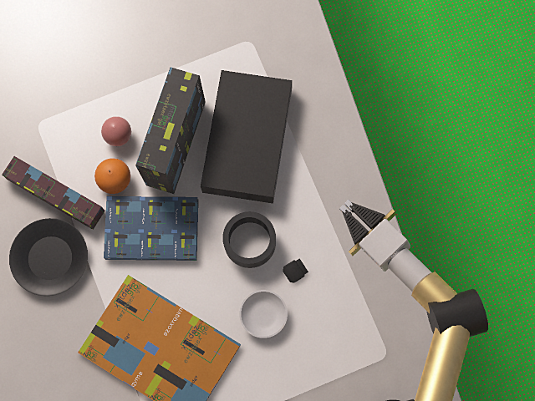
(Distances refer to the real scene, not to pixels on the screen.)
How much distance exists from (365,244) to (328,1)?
135.4cm

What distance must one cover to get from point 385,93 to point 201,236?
97.6 centimetres

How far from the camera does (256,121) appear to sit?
1888 millimetres

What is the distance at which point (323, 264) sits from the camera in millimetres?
1877

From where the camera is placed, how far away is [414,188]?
262.8 cm

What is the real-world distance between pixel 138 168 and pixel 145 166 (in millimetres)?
23

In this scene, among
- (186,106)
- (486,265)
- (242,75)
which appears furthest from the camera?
(486,265)

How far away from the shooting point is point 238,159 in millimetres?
1871

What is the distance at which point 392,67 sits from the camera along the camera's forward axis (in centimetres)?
270.5

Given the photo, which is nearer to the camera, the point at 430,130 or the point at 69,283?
the point at 69,283

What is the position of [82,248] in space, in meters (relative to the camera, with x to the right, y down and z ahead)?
(-0.344, 0.089, 1.873)

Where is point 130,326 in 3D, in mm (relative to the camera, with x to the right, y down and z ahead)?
(-250, 230, 1843)

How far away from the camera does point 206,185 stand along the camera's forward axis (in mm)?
1861

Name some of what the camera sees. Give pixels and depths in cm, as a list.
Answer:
- box (171, 130): 178.3 cm
- book (158, 346): 183.4 cm

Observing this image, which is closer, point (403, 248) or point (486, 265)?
point (403, 248)

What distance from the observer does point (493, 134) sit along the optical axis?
2659 millimetres

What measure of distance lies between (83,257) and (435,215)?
1077 mm

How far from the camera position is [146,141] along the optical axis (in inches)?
70.04
